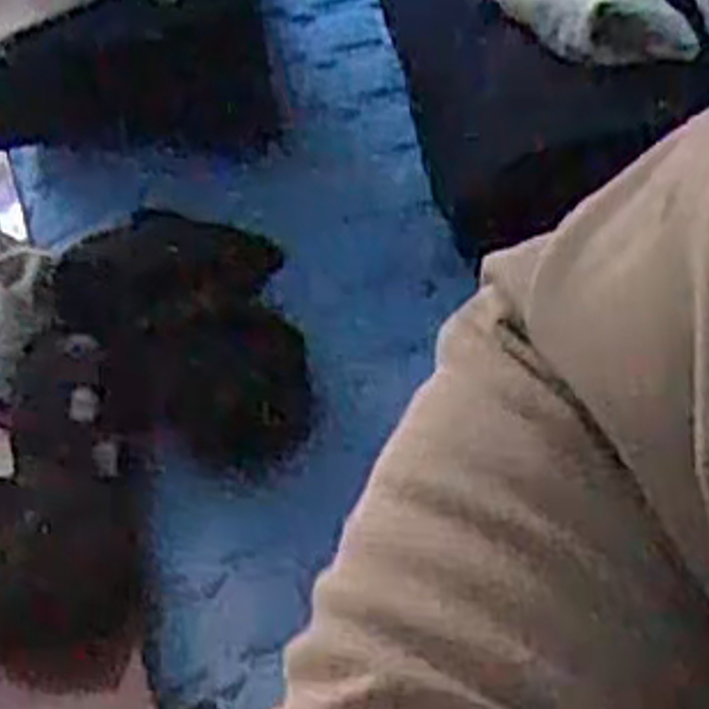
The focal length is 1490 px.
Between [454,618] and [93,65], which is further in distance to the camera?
[93,65]

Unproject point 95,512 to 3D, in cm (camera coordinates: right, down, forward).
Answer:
(-11.5, 7.0, 65.7)

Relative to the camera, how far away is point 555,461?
329 millimetres

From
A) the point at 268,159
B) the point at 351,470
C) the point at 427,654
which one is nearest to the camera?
the point at 427,654

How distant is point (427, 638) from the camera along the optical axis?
30.6cm

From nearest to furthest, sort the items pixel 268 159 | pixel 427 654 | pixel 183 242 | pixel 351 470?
pixel 427 654 < pixel 351 470 < pixel 183 242 < pixel 268 159

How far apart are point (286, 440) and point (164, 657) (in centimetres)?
11.0

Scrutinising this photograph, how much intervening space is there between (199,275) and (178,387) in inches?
2.77

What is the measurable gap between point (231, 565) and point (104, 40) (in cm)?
31.1

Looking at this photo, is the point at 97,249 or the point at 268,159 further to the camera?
the point at 268,159

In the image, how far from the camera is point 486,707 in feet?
0.966

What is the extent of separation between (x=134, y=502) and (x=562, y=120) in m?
0.298

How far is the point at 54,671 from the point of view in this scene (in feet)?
2.110

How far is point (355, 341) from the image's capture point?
0.722 meters

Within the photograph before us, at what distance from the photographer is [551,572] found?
0.316 metres

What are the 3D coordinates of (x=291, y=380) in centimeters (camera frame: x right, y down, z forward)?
(-2.9, 1.2, 68.9)

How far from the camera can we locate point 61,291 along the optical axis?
71.2cm

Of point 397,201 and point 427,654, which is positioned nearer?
point 427,654

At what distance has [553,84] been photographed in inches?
29.81

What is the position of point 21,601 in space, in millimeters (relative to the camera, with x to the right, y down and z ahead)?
(-145, 108, 641)

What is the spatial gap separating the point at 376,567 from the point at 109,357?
37.9 centimetres

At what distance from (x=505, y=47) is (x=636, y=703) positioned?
53.0 cm

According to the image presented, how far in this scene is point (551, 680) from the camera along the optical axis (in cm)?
30.0
